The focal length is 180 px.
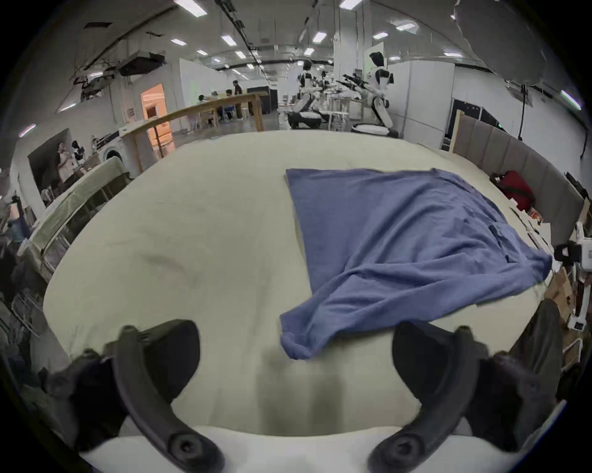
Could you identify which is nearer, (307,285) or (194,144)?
(307,285)

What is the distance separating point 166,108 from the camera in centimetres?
403.8

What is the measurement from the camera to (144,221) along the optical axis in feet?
0.943

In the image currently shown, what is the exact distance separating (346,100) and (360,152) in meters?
3.558

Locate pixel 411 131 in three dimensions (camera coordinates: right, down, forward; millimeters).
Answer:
(2134, -1968, 2415)

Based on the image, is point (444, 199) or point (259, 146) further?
point (259, 146)

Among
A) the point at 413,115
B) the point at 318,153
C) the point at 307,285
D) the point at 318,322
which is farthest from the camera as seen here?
the point at 413,115

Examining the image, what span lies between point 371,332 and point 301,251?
0.124 meters

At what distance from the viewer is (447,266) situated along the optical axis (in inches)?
6.69

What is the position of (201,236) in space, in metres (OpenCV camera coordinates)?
(-0.145, -0.002, 0.244)

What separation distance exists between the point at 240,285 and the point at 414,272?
197 mm

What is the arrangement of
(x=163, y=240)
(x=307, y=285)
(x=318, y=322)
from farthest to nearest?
(x=163, y=240), (x=307, y=285), (x=318, y=322)

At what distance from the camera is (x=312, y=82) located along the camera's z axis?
255.4cm

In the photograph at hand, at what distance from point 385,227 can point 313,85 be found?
383.1 centimetres

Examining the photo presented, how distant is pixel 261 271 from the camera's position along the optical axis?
0.197 m

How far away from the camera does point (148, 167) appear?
1729 millimetres

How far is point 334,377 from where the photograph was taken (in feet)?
0.366

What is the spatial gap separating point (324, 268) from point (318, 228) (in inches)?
2.77

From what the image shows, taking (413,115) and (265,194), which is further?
(413,115)

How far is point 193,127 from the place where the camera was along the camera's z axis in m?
4.799

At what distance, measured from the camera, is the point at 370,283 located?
0.171 metres

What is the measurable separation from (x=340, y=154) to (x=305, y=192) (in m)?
0.310

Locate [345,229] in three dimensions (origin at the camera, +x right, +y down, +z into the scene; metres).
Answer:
(0.070, -0.010, 0.242)
